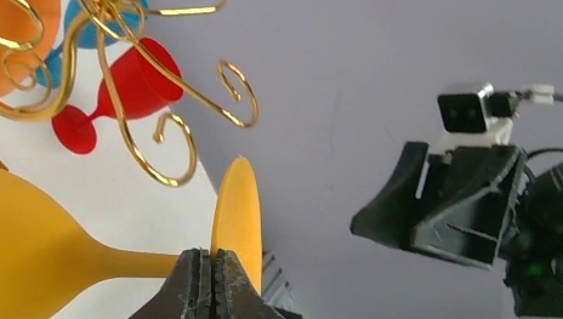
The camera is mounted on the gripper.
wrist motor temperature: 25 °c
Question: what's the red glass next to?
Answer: it's next to the curly gold wire rack.

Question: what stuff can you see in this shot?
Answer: there are some colourful plastic wine glasses, a curly gold wire rack, a white surface, a grey background and black robot parts.

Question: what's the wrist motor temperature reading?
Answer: the wrist motor is at 25 °c.

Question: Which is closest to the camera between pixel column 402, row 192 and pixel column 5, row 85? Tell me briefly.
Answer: Pixel column 5, row 85.

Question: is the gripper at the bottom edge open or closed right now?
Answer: it looks closed, with its fingers pinched around the foot of a glass.

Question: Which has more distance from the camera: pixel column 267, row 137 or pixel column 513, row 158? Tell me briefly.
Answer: Pixel column 267, row 137, I'd say.

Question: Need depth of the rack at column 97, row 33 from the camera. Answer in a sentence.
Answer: It's about 13.1 inches away.

